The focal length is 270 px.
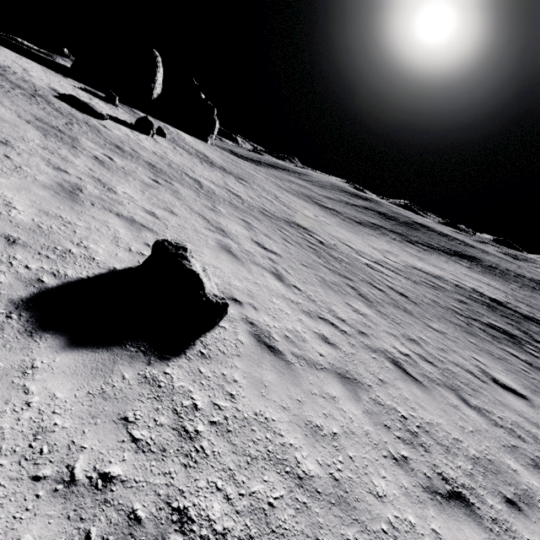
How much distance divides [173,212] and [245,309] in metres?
4.89

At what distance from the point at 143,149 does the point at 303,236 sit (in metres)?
10.7

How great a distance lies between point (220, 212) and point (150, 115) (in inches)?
1141

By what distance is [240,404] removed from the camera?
3508mm

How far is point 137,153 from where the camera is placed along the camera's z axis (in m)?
14.1

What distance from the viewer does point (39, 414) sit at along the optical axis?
2338mm

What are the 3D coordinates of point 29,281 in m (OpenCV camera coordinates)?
(-3.12, 0.15, 3.51)

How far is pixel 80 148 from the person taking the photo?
957cm

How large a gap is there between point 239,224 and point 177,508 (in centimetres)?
1043

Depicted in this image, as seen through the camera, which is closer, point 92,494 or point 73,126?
point 92,494

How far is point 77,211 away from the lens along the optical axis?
5.70 metres

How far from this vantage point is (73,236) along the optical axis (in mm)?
4852

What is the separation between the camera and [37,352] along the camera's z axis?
2785 mm

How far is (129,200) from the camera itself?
7750mm

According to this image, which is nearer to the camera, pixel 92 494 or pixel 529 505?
pixel 92 494

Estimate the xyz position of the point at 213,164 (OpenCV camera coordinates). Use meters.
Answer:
(-5.89, -10.87, 27.94)

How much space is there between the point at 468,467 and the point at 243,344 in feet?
14.9

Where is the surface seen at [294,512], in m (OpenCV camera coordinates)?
(0.24, 2.42, 2.70)

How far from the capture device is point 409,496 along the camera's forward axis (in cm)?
361

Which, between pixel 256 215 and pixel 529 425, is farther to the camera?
pixel 256 215

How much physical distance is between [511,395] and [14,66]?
2903 cm

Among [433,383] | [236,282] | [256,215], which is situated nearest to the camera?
[236,282]

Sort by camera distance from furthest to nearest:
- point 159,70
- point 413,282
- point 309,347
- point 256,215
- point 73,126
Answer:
point 159,70, point 413,282, point 256,215, point 73,126, point 309,347
